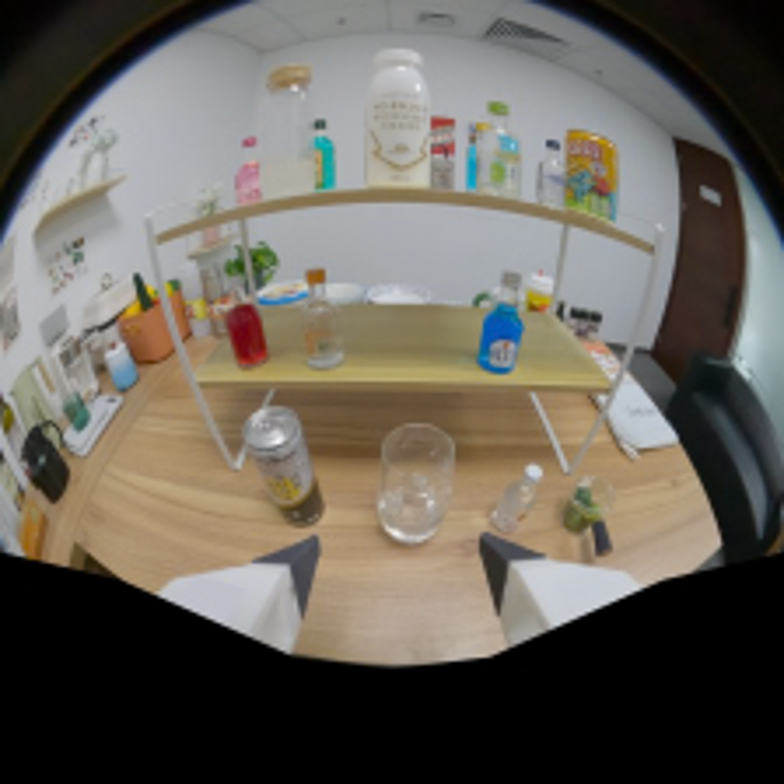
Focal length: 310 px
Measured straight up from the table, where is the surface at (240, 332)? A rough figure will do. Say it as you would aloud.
Eight inches.
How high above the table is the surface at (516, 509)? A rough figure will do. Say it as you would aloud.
Two inches.
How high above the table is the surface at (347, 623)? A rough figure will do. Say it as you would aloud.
Zero inches.
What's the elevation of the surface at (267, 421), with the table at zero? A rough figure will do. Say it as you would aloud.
Six inches.
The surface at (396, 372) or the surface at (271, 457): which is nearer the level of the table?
The surface at (271, 457).
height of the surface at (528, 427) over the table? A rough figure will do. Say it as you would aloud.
Zero inches.
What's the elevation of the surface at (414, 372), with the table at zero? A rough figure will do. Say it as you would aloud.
Six inches.
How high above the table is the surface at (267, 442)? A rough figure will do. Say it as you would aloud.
Six inches.
